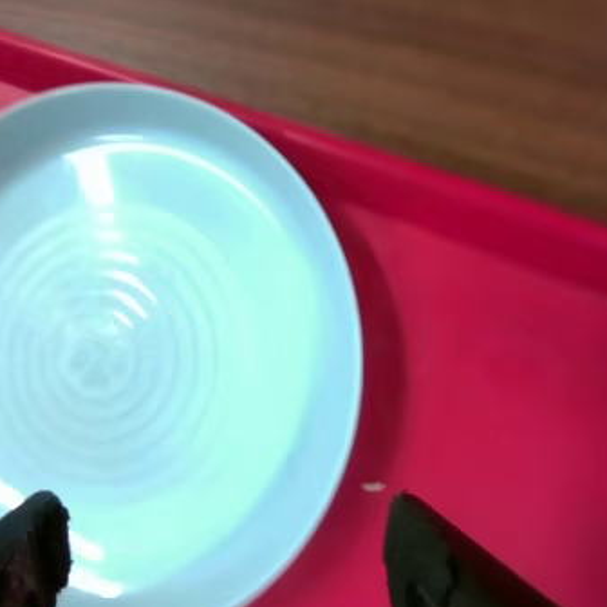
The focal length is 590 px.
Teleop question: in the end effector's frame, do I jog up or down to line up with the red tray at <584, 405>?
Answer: Down
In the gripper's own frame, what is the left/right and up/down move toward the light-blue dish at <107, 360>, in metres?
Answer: 0.042 m left, 0.034 m down
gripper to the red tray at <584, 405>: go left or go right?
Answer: Right
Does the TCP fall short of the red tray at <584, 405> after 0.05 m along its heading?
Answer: Yep
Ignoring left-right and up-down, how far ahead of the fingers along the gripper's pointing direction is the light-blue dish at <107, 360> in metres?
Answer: 0.111 m
